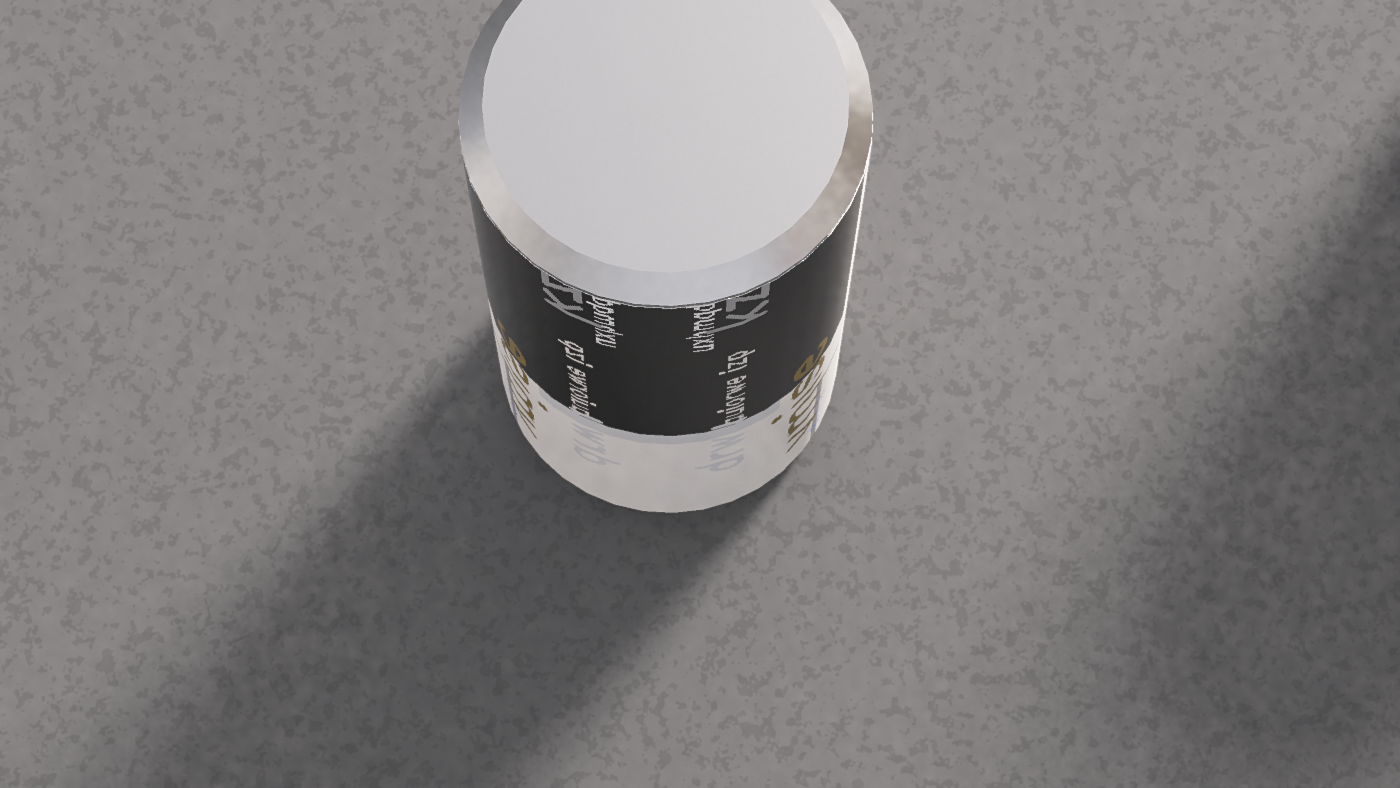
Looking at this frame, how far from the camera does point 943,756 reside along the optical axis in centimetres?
53.9

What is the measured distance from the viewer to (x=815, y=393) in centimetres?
52.7

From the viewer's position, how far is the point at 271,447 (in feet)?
1.831

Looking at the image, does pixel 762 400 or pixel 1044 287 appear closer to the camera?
pixel 762 400

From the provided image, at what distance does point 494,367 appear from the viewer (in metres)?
0.564

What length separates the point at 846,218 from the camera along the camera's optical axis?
1.483ft

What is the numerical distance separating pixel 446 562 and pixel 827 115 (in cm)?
14.5

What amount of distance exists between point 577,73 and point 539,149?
14 mm

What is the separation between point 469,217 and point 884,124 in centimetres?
8.7

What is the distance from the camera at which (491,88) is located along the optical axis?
1.475ft

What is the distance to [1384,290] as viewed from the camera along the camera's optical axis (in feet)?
1.871

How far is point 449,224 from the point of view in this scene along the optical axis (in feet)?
1.882

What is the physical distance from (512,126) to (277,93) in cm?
14.8

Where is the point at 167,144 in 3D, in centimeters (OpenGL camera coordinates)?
(-10.8, 5.1, -57.9)

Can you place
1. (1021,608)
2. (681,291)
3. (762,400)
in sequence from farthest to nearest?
(1021,608), (762,400), (681,291)

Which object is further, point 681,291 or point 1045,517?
point 1045,517

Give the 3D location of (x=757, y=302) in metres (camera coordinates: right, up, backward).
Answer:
(0.009, 0.014, -0.450)

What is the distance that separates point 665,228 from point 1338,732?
184 mm

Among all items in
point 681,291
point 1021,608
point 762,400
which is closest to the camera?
point 681,291

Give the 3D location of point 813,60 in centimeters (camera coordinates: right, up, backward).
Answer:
(1.8, 5.3, -45.1)

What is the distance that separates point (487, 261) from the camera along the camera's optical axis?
0.477m

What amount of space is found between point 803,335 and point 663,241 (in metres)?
0.049
